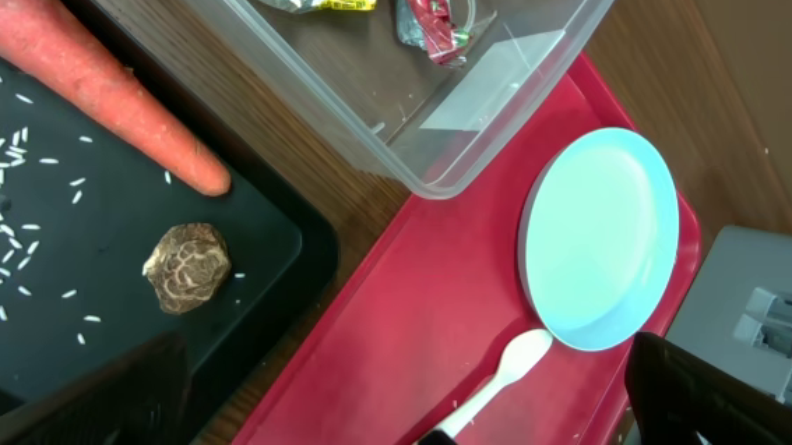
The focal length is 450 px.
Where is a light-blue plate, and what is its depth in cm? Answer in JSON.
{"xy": [598, 228], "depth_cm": 39.3}
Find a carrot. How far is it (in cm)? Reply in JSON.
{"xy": [21, 24], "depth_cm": 17.8}
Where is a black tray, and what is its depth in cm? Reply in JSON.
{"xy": [278, 235], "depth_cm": 26.6}
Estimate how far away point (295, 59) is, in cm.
17.3
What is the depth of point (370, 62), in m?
0.288
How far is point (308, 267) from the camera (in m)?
0.260
